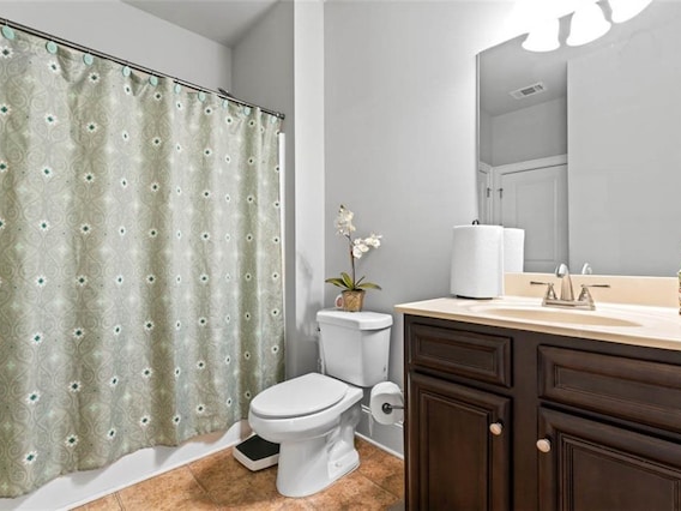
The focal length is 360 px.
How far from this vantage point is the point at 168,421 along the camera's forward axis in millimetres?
1657

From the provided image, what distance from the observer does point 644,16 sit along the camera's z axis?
1.18m

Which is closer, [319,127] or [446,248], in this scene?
[446,248]

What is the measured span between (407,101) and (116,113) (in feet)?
4.39

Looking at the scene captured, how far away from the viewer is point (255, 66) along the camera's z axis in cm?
235

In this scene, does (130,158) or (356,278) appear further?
(356,278)

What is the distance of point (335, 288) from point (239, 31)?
1.86 metres

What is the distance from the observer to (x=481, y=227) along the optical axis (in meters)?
1.40

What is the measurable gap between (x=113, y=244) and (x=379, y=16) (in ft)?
5.72

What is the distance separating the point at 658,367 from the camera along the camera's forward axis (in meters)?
0.77

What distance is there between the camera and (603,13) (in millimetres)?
1253

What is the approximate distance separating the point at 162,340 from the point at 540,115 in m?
1.89

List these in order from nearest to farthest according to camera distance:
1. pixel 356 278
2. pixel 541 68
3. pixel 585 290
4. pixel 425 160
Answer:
pixel 585 290
pixel 541 68
pixel 425 160
pixel 356 278

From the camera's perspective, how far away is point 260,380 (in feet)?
6.50

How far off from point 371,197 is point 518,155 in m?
0.74

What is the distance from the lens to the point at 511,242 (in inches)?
58.1

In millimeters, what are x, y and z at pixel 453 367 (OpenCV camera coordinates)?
(350, 347, 1108)

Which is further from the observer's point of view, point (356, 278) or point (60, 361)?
point (356, 278)

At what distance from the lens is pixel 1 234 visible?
1.28 meters

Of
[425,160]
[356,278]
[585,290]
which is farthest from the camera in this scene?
[356,278]

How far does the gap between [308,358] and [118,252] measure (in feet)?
3.84

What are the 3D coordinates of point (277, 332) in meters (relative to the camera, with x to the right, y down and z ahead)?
(-0.37, 0.45, 2.07)

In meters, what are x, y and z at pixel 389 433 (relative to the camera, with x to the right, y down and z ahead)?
(0.25, 0.93, 1.86)
